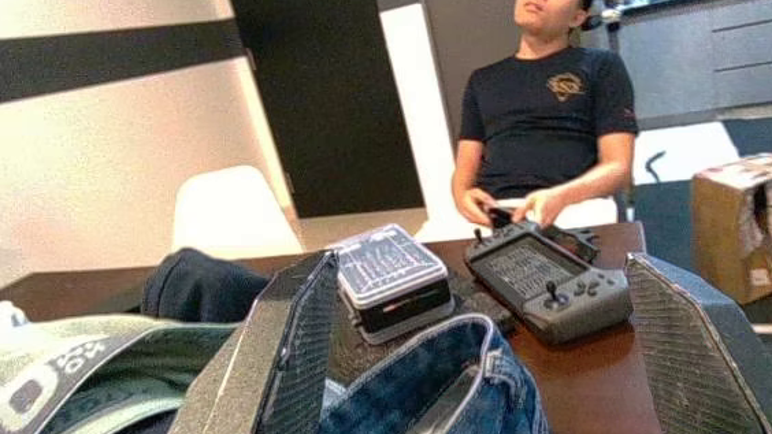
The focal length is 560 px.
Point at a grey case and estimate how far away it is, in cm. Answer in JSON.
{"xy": [394, 275], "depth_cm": 49.8}
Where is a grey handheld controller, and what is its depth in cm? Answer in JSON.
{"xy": [548, 278], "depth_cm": 49.3}
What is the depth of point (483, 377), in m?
0.260
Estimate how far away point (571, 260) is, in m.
0.508
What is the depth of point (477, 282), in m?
0.559
